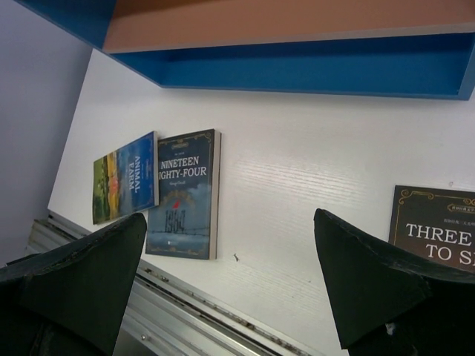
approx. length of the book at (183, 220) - 8.1 in
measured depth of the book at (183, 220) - 18.8 in
